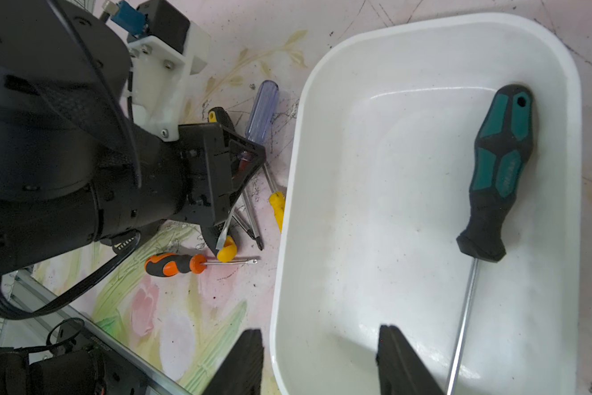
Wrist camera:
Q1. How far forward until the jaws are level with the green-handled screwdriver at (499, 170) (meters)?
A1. 0.108

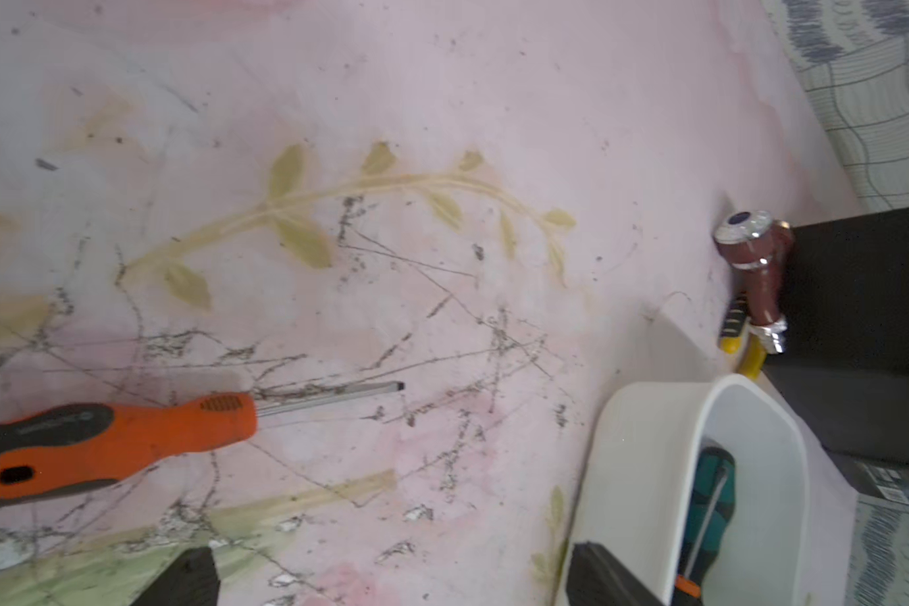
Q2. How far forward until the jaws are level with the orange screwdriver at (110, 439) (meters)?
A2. 0.043

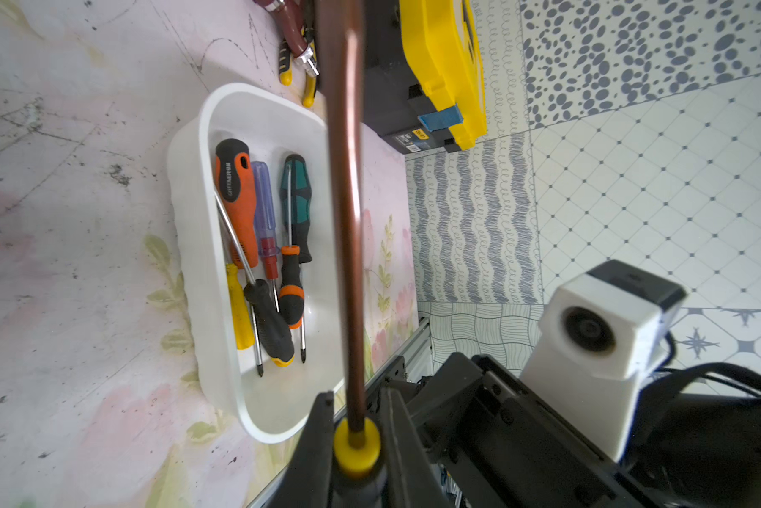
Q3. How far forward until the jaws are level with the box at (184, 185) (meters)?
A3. 0.127

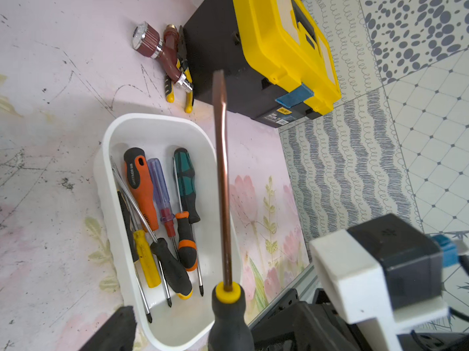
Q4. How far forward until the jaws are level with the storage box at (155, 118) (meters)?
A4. 0.214

